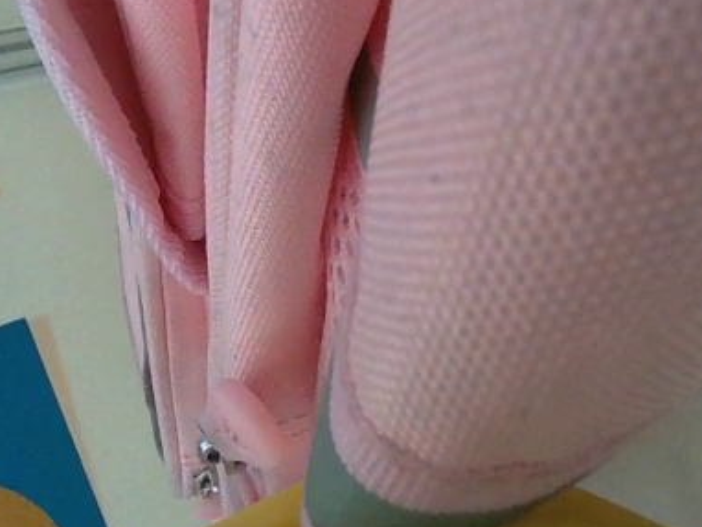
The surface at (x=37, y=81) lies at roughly 70.6 cm from the camera.
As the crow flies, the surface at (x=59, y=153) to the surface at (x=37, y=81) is 7.3 cm.
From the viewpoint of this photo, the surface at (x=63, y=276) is 67.8 cm away.
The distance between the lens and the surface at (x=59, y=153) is 70.0 cm.
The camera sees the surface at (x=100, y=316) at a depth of 67.9 cm.
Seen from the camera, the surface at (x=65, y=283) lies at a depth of 67.6 cm.
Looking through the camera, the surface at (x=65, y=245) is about 68.3 cm away.
